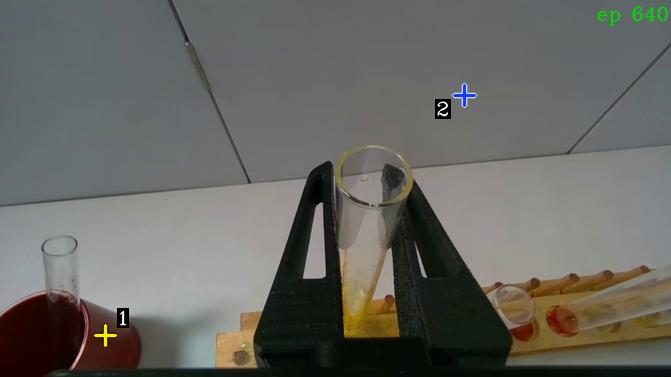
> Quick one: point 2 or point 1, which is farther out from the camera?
point 2
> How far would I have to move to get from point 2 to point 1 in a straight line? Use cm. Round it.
about 38 cm
